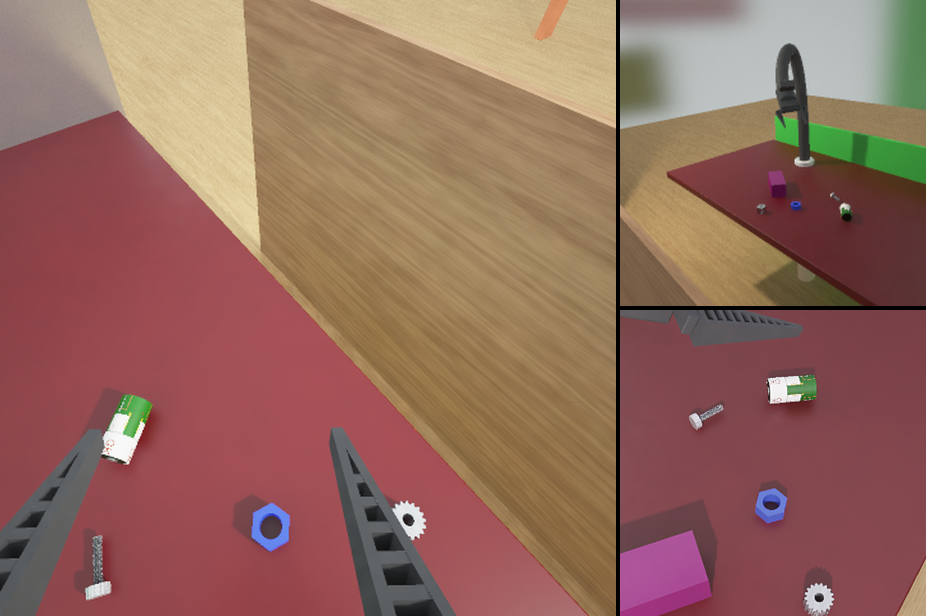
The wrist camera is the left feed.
Relative to the camera, the surface at (505, 455) is deeper than the battery at (126, 429) by 52 cm.
A straight line from the battery at (126, 429) to the gear at (411, 519) would be 28 cm long.
Looking through the camera, the bolt at (98, 573) is about 31 cm away.
In camera coordinates, the surface at (50, 66) has a depth of 64 cm.
The estimated depth of the gear at (411, 519) from the camera is 35 cm.
Checking the surface at (456, 508) against the surface at (567, 110), the one with less depth is the surface at (456, 508).
Of the two, the nut at (258, 520) and the surface at (509, 473), the one nearest the camera is the nut at (258, 520).
